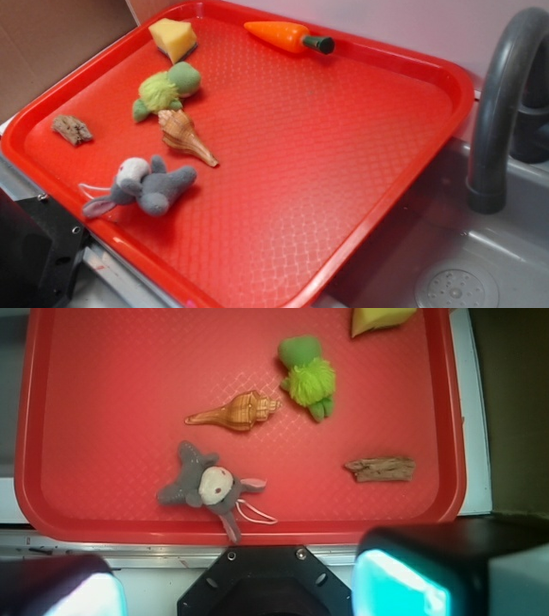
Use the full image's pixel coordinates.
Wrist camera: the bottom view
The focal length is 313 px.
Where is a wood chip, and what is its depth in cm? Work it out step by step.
Position in the image: (382, 468)
Endpoints: (348, 470), (414, 468)
Apparent size = √((414 − 348)² + (470 − 468)²) = 66 px
Physical size ≈ 6.1 cm
Depth = focal length × physical size / apparent size = 313 × 6.1 / 66 = 28.9 cm
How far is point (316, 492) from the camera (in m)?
0.290
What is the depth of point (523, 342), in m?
0.254
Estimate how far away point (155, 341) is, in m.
0.301
